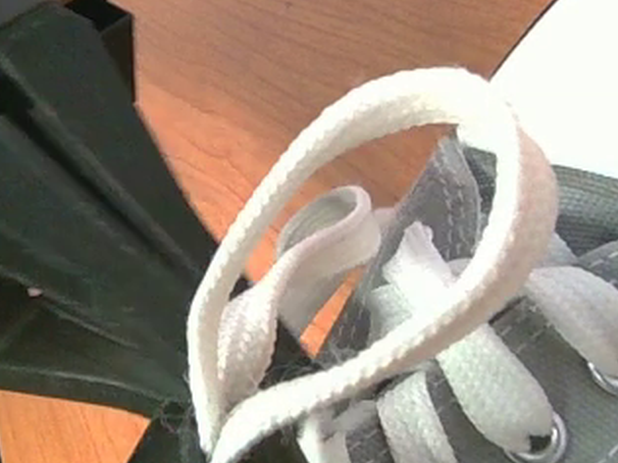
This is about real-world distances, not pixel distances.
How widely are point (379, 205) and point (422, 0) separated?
0.236 feet

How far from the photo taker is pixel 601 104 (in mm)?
133

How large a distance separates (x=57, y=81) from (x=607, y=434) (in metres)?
0.10

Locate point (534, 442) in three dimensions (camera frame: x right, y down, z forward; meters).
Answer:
(0.031, 0.029, 0.115)

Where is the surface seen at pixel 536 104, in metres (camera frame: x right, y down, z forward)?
(0.040, -0.023, 0.141)

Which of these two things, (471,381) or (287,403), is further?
(471,381)

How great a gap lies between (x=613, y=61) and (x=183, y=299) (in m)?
0.08

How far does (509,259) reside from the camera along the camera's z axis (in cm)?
7.8

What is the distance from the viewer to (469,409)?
116 mm

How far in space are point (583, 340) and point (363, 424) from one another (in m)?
0.03

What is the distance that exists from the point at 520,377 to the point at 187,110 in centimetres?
23.5

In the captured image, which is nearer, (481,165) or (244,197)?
(481,165)

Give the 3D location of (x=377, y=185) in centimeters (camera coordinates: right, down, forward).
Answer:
(1.9, -1.4, 22.6)

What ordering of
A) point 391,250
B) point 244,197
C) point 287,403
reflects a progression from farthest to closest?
1. point 244,197
2. point 391,250
3. point 287,403

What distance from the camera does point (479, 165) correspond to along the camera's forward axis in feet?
0.47

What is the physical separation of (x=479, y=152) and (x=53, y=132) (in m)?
0.08

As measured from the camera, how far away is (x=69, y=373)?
134 mm

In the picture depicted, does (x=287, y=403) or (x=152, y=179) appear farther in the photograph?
(x=152, y=179)

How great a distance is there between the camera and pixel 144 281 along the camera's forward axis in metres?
0.11

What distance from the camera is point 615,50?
13.8cm

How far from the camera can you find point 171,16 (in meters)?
0.38

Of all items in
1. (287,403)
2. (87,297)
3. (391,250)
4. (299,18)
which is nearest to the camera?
(287,403)

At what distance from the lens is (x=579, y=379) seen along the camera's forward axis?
0.11 m
